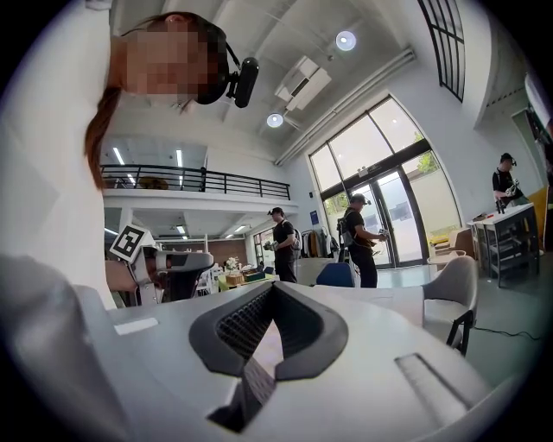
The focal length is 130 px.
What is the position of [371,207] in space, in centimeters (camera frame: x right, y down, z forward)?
(259.5, -29.7, 309.6)

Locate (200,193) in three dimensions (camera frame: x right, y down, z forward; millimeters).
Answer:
(-1989, -657, 3164)

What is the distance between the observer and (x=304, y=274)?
321.5 cm

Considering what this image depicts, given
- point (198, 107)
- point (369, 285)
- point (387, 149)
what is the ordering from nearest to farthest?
point (369, 285), point (387, 149), point (198, 107)

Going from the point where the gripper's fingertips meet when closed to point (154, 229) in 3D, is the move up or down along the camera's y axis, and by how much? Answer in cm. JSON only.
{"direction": "down", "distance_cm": 43.3}

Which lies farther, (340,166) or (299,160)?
(299,160)

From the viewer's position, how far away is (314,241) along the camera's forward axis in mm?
3804

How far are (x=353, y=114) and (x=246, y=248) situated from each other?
26.336ft

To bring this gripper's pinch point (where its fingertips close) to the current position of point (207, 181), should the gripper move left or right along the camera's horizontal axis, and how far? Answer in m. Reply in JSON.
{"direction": "left", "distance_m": 2.116}

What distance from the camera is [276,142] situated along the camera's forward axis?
555.8 centimetres

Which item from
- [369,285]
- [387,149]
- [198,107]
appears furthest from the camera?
[198,107]

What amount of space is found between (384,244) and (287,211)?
10.474 ft

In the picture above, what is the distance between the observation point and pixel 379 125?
2.63 meters

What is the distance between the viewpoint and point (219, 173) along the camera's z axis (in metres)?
3.86

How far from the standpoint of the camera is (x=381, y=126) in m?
2.59

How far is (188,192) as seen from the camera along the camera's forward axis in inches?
117.61

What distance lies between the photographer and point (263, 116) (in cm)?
427.1

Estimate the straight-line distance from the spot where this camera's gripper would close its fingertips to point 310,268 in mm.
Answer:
3350

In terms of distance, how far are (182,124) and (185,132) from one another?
0.38 metres

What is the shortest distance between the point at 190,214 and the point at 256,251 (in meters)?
4.16

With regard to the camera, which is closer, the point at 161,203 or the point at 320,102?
the point at 161,203

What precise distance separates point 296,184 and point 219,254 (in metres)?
5.51

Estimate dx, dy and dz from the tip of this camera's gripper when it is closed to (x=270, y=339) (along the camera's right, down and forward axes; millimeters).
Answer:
(-13, 428, 300)

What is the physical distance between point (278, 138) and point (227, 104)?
257.6cm

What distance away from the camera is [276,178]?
17.316 feet

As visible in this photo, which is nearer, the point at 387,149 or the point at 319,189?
the point at 387,149

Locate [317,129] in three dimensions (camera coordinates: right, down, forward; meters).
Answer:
(1.403, -3.017, 3.787)
